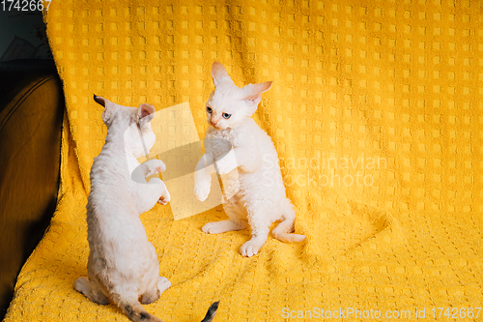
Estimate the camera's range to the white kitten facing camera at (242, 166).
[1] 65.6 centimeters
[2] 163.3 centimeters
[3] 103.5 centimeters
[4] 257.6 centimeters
[1] 65.6 centimeters
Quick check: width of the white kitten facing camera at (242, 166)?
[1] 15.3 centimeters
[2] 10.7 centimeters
[2] 10.7 centimeters
